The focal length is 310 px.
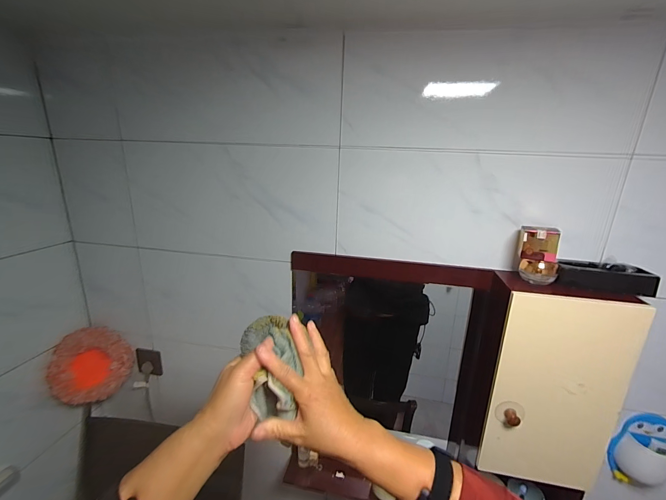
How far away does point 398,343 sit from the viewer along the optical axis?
5.265ft

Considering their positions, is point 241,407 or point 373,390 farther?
point 373,390

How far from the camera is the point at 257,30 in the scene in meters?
0.671

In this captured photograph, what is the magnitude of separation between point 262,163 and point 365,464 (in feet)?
2.210

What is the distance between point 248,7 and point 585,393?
1.064 metres

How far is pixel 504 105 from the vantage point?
65.6 cm

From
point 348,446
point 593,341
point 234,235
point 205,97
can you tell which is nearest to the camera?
point 348,446

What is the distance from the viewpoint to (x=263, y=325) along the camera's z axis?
40.0 centimetres

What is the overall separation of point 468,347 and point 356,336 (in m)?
0.716

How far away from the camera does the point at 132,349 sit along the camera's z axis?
111.7 centimetres

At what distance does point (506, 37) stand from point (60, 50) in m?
1.065

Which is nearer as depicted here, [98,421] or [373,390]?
[98,421]

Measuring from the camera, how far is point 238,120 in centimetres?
76.2

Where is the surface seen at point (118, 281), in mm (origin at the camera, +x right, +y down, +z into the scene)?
(-791, 115, 1141)

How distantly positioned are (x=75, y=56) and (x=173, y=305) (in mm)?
765

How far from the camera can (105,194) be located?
1040 mm

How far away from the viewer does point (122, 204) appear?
43.16 inches

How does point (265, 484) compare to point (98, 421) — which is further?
point (98, 421)

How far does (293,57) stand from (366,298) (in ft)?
3.499

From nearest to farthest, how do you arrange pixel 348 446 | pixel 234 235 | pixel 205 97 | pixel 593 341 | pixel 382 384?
1. pixel 348 446
2. pixel 593 341
3. pixel 205 97
4. pixel 234 235
5. pixel 382 384

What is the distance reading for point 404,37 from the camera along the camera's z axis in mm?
638

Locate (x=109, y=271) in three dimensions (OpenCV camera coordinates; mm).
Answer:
(-812, 76, 1125)

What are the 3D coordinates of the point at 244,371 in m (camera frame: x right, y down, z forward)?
(-0.100, 0.138, 0.350)
